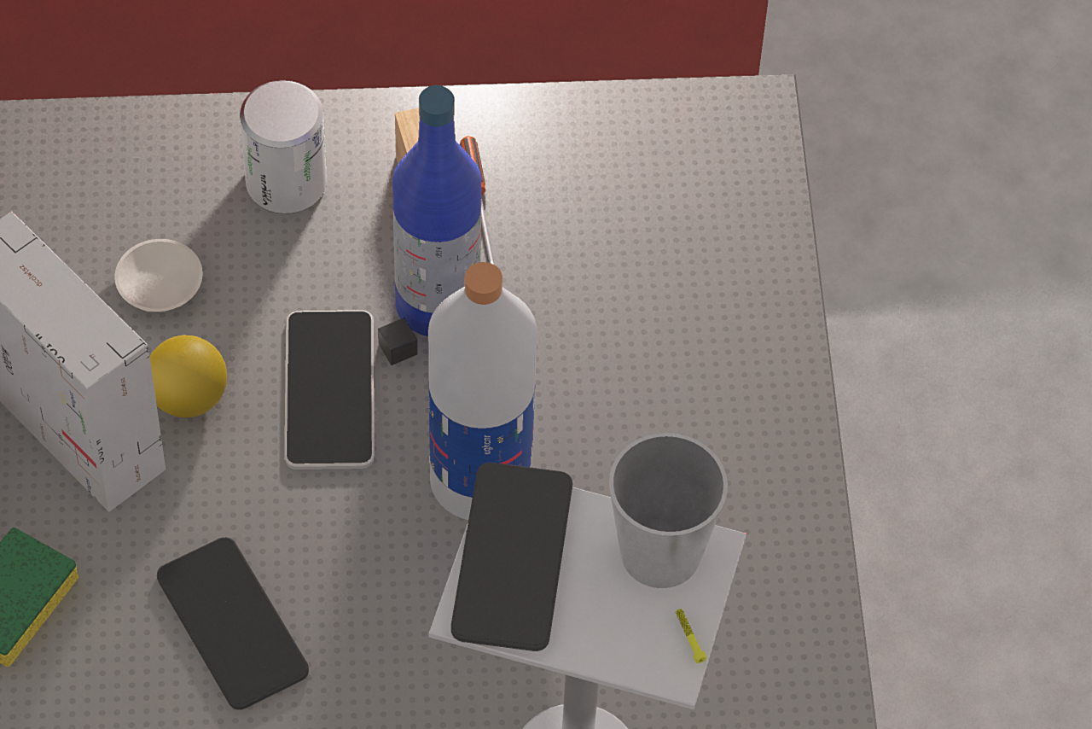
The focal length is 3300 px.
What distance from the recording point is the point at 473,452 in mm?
2739

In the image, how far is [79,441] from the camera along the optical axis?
2769 mm

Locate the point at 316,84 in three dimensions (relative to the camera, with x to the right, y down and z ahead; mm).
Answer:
(-240, -293, 3444)

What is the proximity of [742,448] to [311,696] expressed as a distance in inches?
17.39

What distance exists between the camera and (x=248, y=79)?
3431mm

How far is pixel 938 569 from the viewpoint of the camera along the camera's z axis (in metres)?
3.713

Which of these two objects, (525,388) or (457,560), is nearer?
(457,560)

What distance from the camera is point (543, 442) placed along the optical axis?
287.9cm

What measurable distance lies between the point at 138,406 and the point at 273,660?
23.9cm

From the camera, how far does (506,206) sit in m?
3.013

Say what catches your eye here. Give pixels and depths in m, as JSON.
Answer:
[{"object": "bottle", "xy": [434, 213], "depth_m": 2.775}, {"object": "can", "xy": [283, 147], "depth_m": 2.911}]

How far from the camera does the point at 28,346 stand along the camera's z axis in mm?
2717

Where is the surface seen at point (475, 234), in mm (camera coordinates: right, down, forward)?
(-60, -112, 2832)

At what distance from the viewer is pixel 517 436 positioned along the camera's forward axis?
107.83 inches

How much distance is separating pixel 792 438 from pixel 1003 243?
1137mm

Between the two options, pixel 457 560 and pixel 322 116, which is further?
pixel 322 116

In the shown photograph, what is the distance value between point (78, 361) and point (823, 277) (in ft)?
4.722
